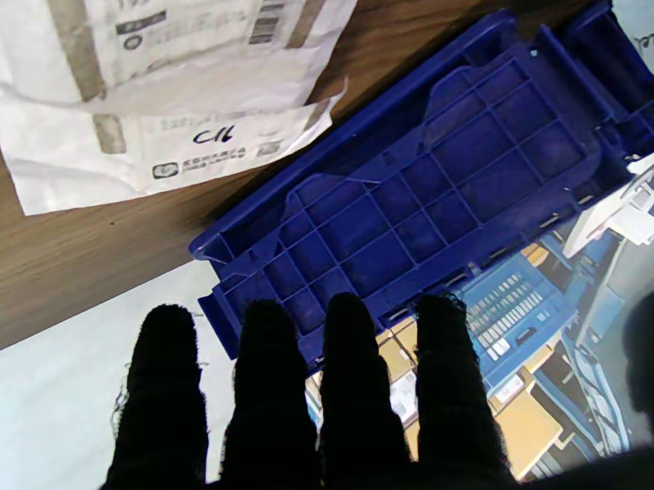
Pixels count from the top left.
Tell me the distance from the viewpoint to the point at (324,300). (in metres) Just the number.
0.271

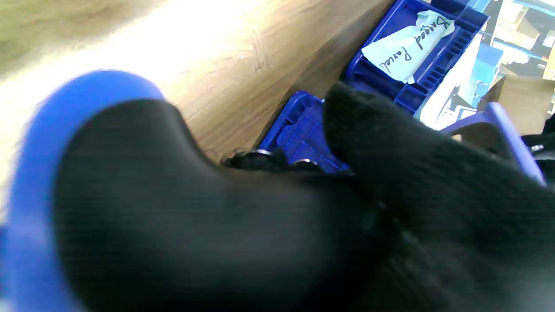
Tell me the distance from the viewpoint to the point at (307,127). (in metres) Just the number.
0.303

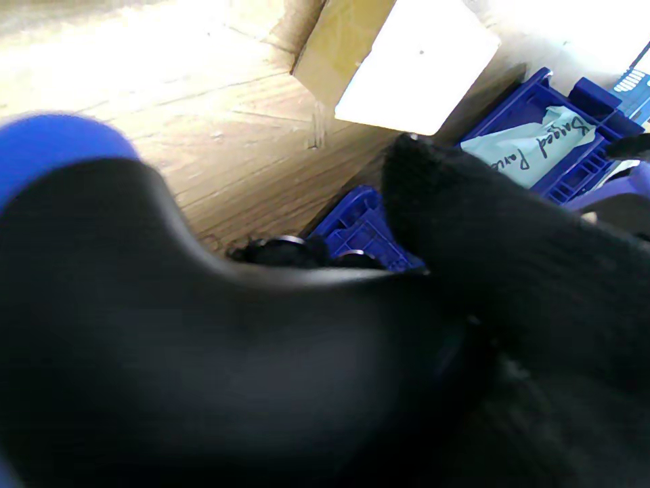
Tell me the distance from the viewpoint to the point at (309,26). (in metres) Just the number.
0.202

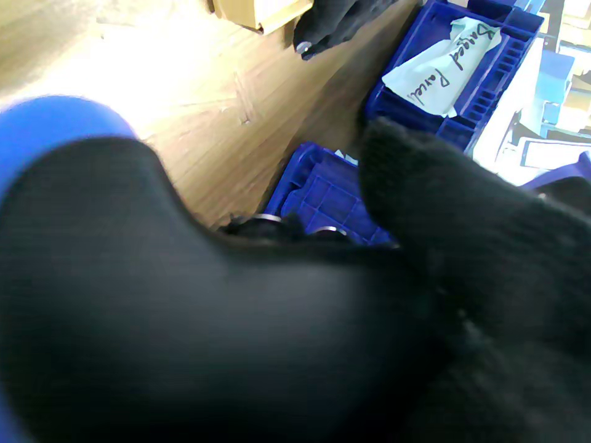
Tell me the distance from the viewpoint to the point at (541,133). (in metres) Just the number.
0.689

